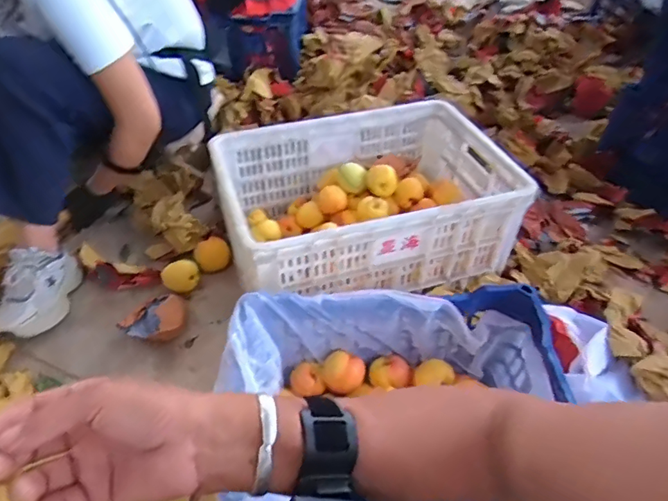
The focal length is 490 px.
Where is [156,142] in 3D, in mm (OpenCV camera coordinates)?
(-362, -219, 994)

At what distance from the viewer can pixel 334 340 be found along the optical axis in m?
0.775

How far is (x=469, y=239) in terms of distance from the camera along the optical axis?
35.07 inches

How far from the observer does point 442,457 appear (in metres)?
0.326

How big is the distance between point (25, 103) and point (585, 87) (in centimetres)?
141.9

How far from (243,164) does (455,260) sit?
0.474 m

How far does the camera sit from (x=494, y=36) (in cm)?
178.7

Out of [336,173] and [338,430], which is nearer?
[338,430]

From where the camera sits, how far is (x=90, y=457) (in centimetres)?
30.1

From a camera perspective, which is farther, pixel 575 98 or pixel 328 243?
pixel 575 98

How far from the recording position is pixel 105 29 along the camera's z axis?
2.834ft

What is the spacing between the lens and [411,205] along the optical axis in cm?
100.9

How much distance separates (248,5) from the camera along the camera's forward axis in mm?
1577

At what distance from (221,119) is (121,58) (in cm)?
41.8

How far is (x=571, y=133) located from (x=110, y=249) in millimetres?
1325

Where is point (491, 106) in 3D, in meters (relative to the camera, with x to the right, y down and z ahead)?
(0.457, -0.419, 1.420)

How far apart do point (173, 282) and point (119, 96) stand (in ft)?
1.229

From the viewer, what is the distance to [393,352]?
0.809 meters

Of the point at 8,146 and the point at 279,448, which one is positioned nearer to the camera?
the point at 279,448

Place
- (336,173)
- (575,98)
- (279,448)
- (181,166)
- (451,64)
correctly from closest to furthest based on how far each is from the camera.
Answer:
(279,448)
(336,173)
(181,166)
(575,98)
(451,64)

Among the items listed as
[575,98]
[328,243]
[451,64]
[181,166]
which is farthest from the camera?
[451,64]

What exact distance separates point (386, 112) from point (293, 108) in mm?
477

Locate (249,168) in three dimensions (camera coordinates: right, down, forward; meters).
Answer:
(-0.179, -0.174, 1.036)
